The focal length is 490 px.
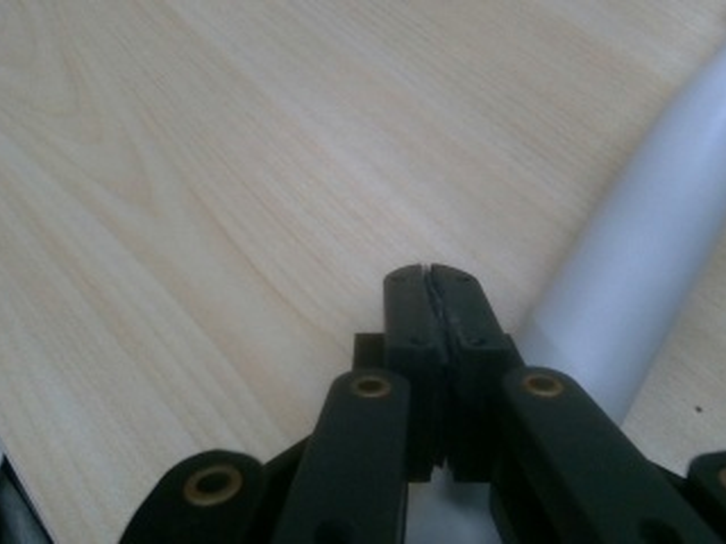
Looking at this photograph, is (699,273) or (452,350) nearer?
(452,350)

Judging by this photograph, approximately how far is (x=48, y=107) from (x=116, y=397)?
9.7 cm

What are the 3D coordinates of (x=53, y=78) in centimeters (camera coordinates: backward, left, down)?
(-16.0, 9.9, -6.2)

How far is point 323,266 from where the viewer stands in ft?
0.411

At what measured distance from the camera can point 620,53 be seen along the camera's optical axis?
5.60 inches

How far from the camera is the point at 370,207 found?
0.131 metres

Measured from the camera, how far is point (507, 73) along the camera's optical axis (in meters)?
0.143

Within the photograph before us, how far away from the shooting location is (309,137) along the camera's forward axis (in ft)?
0.463

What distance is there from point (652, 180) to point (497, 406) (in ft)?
0.268

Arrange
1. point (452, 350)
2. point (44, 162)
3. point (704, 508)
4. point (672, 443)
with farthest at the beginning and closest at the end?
point (44, 162) → point (672, 443) → point (452, 350) → point (704, 508)

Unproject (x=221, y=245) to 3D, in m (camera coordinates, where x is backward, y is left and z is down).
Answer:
(-0.131, 0.037, -0.007)

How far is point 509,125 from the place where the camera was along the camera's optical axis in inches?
5.36

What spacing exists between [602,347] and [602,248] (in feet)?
0.117

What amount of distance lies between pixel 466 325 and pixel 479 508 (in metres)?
0.032

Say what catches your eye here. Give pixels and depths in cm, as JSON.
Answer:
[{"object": "white handle", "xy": [674, 216], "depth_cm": 11.1}]

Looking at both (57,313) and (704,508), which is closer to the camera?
(704,508)

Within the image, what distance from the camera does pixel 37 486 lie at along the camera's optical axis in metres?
0.112

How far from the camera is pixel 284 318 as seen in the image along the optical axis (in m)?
0.121
